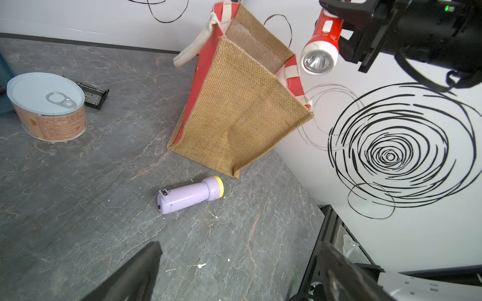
Sideways bump of the red flashlight with the gripper: leading edge is right or left, camera view?
=> Right
Looking at this photo, which side of the white lid holds the red flashlight, left or right?
=> Right
Rejecting the object shown lower in the frame, which of the red flashlight or the white lid would be chosen?
=> The red flashlight
If the gripper ignored the item closer to the image's top edge, which of the white lid or the red flashlight would it pick?
=> The white lid
